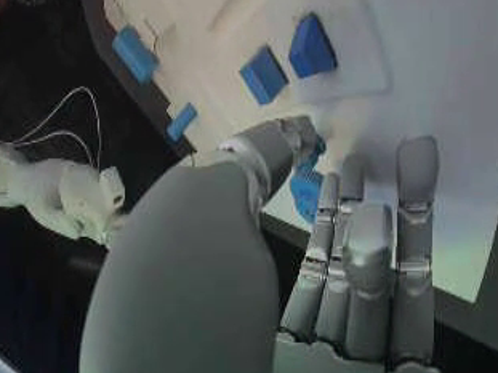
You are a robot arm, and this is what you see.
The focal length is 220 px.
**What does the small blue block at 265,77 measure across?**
2.0cm.

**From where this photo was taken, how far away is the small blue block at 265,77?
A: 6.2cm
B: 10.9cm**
B

